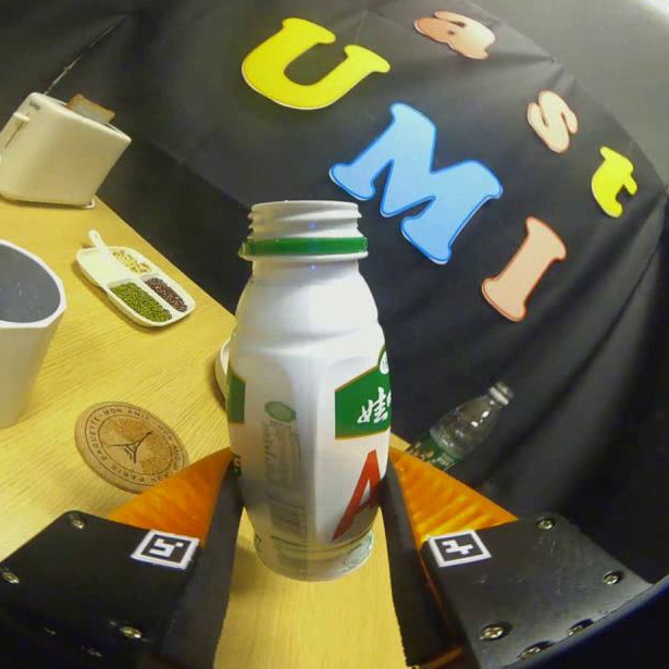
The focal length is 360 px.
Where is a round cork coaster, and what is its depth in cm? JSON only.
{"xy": [131, 447], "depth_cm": 23.8}
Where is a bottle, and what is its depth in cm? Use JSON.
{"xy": [310, 366], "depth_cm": 9.1}
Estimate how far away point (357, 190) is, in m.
0.78
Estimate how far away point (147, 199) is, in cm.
79.1
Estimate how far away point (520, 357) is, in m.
0.86
